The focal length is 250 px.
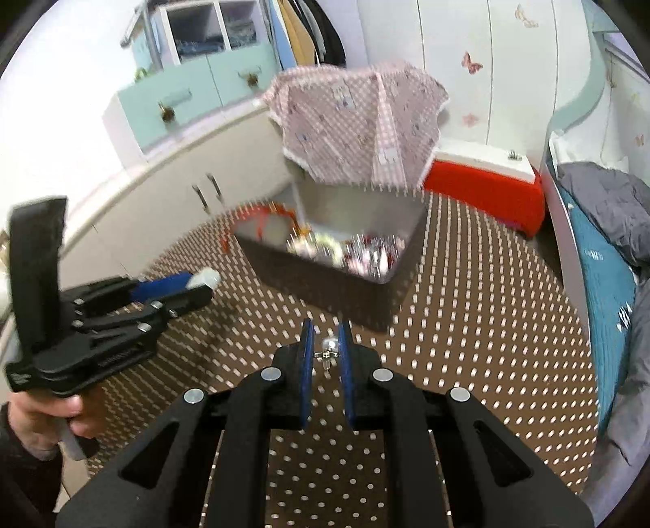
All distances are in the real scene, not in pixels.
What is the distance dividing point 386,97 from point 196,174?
2.222 ft

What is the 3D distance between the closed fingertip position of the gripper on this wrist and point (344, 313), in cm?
6.7

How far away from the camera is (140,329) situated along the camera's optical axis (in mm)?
111

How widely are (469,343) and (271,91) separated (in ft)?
3.481

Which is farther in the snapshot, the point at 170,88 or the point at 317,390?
the point at 170,88

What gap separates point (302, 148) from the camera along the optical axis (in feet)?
3.324

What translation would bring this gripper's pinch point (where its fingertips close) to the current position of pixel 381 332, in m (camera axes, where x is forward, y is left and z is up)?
(0.056, -0.044, -0.015)

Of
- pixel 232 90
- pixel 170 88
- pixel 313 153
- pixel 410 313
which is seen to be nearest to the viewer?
pixel 410 313

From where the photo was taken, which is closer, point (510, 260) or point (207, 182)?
point (510, 260)

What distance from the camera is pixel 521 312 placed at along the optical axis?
168mm

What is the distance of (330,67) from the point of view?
0.945 m

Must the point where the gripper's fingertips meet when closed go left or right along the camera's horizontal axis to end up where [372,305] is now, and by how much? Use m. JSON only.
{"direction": "right", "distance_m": 0.031}

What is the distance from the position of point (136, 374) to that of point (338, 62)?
1.531 m

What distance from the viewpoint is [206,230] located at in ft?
1.134

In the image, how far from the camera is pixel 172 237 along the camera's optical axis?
0.708 m

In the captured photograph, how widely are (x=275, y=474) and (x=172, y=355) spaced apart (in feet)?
0.498

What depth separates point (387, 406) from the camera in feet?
0.206

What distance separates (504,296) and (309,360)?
19.5cm

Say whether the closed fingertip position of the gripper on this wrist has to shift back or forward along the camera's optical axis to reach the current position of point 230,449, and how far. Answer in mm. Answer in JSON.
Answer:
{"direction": "back", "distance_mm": 86}

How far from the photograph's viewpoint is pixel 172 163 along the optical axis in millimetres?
628

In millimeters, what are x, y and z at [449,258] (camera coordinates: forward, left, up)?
(226, -124, 6)

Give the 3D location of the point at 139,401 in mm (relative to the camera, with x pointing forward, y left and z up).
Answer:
(167, 178, -132)

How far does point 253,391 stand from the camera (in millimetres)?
66

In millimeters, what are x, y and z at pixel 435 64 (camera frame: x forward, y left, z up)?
(955, -622, 1113)

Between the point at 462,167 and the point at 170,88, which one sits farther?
the point at 462,167

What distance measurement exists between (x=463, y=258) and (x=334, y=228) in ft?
0.461

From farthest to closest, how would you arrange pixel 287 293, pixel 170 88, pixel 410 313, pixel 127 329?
pixel 170 88
pixel 287 293
pixel 410 313
pixel 127 329
